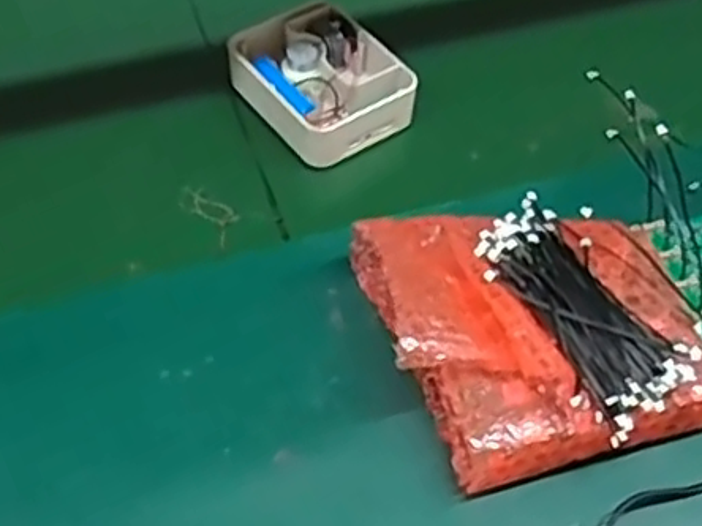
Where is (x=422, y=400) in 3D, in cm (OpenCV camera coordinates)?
(4.3, 8.3, 54.7)

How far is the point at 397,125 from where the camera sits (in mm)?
692

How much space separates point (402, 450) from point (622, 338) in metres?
0.139

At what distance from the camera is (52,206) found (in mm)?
638

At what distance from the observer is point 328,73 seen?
26.84 inches

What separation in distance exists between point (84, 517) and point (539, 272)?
0.983 feet

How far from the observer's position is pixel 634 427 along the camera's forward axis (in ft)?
1.665

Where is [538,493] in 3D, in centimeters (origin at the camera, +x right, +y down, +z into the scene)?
(10.6, 13.1, 51.6)

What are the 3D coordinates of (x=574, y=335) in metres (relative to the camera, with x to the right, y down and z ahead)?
(0.127, 0.041, 0.519)

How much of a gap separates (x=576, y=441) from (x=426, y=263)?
0.445 feet

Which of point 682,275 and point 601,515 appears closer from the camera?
point 601,515

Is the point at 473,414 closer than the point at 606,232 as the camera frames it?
Yes

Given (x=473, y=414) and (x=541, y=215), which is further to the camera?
(x=541, y=215)

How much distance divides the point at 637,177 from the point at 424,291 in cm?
18.3

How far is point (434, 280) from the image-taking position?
0.541 meters

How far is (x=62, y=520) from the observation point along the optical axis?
1.669 ft

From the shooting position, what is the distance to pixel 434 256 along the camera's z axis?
560 mm

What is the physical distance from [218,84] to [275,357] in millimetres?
256

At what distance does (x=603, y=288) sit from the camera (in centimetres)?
55.0

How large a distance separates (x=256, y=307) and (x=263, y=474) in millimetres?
114

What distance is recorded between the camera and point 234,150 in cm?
67.7
